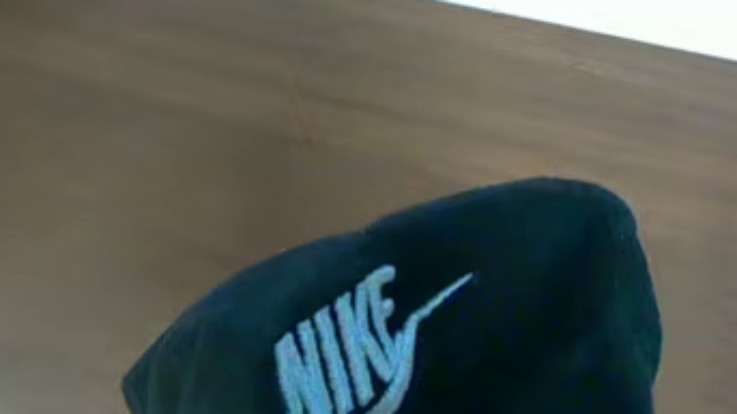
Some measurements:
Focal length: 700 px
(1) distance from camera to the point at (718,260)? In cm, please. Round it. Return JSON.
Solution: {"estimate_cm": 49}
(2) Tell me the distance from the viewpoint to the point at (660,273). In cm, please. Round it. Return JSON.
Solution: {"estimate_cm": 49}
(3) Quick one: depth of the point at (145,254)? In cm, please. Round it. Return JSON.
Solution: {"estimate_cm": 52}
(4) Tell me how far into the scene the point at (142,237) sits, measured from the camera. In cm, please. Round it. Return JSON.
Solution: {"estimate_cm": 52}
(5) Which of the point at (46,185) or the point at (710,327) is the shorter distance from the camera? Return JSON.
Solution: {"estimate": "point at (710,327)"}
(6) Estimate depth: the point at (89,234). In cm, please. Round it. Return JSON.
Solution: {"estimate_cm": 53}
